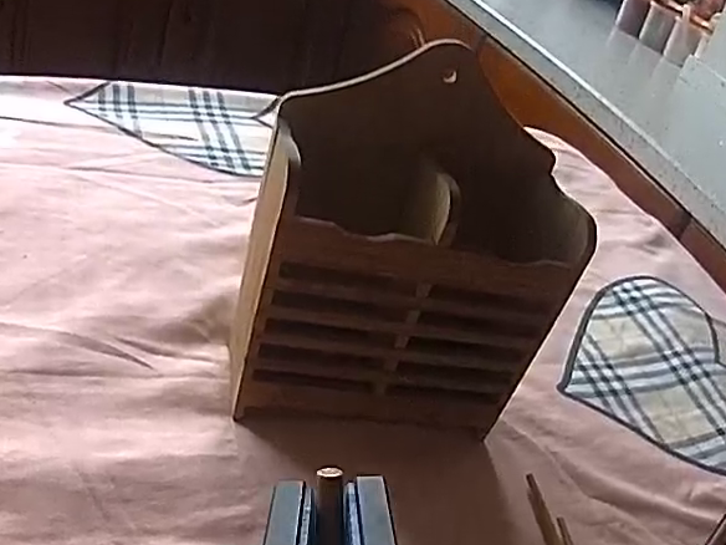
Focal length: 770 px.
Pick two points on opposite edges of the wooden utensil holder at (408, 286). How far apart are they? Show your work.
Actual span ≈ 18.9 cm
Edge pixels: (403, 425), (432, 43)
Apparent span = sqrt((432 - 403)^2 + (425 - 43)^2) = 383 px
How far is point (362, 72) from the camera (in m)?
1.38
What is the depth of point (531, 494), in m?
0.38
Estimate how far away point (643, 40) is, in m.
1.18
